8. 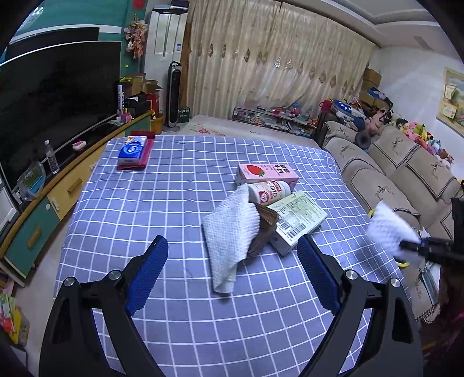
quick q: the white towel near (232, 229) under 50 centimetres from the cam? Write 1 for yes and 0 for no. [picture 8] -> 1
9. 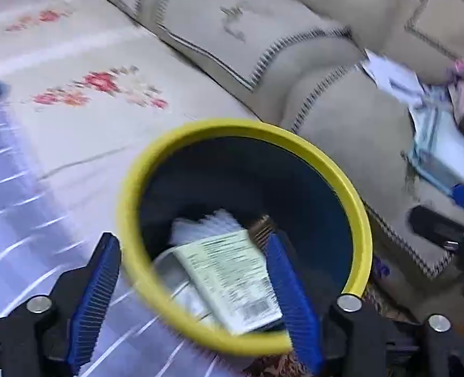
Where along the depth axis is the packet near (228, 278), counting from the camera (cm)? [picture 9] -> around 32.5 centimetres
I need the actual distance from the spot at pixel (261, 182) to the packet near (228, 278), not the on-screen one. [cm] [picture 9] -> around 12.1 centimetres
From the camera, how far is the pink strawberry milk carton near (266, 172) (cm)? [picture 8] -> around 33.0 centimetres
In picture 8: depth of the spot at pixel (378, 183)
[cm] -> around 107.7 centimetres
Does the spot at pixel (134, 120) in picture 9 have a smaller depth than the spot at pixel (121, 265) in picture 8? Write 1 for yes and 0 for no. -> 0
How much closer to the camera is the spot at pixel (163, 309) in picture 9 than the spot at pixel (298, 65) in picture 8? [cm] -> 187.2 centimetres
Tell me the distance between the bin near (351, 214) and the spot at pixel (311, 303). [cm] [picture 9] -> around 25.0 centimetres
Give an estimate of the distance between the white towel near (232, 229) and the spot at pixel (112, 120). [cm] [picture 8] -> around 186.5 centimetres
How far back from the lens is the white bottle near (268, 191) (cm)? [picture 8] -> around 27.6 centimetres
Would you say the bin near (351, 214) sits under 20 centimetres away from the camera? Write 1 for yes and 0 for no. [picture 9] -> 0
